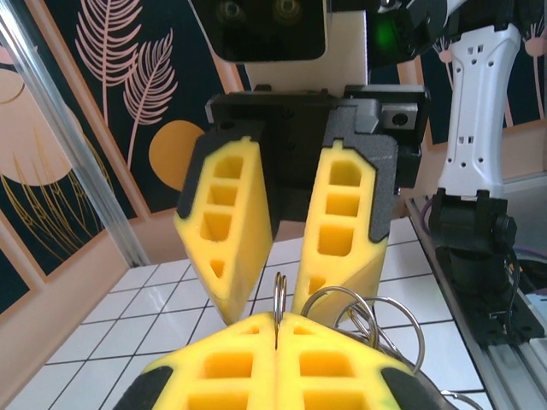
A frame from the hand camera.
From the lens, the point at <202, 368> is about 7 centimetres away.
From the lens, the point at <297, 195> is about 17 centimetres away.
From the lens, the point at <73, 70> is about 76 centimetres away.
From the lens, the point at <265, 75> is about 15 centimetres away.
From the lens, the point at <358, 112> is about 13 centimetres away.
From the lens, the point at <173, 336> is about 58 centimetres away.
